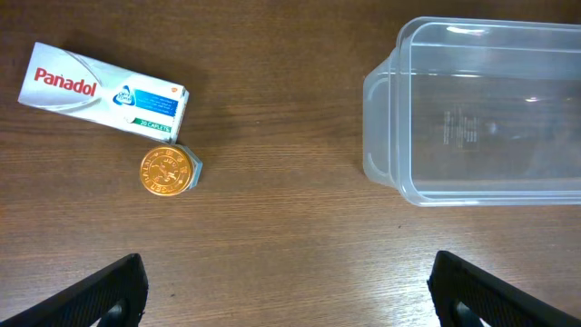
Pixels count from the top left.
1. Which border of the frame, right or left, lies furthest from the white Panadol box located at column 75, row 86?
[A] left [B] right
B
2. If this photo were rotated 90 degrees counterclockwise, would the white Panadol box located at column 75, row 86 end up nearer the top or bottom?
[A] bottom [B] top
A
